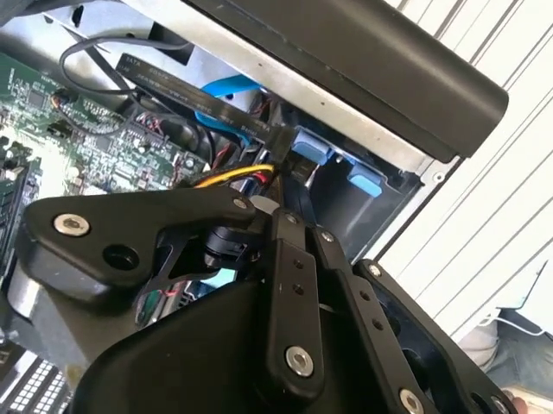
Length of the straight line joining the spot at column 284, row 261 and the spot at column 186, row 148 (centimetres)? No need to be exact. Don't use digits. twenty-four centimetres
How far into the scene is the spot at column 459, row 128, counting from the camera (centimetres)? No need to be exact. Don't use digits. fourteen centimetres
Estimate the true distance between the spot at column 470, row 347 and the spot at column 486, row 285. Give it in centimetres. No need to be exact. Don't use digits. thirty-seven centimetres
